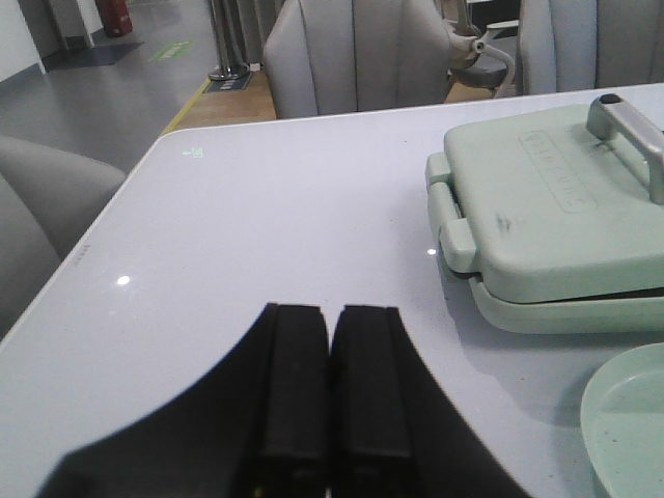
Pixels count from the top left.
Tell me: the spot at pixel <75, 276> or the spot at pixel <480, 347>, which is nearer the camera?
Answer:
spot at pixel <480, 347>
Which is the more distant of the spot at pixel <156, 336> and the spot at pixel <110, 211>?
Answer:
spot at pixel <110, 211>
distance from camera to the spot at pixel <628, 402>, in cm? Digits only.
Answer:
35.8
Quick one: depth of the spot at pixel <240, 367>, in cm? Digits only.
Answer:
8.7
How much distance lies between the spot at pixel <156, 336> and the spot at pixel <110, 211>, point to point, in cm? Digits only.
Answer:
29.0
